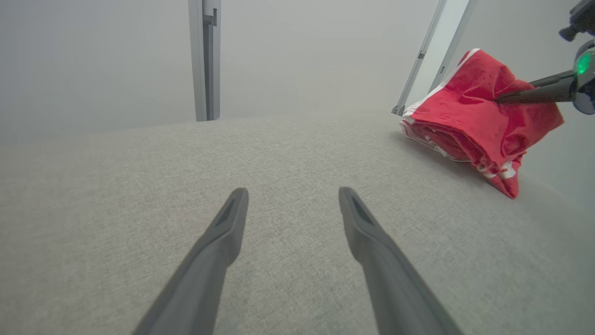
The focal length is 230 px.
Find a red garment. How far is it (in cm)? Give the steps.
Pixel: (482, 133)
Edge pixels: (456, 160), (511, 72)
Size in pixels = √((511 − 456)² + (160 − 72)²) = 104 px
Physical size ≈ 13.4 cm
Depth = focal length × physical size / size in pixels = 230 × 13.4 / 104 = 29.6 cm
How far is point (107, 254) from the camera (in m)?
0.13
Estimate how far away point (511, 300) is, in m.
0.15
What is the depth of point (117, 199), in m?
0.16
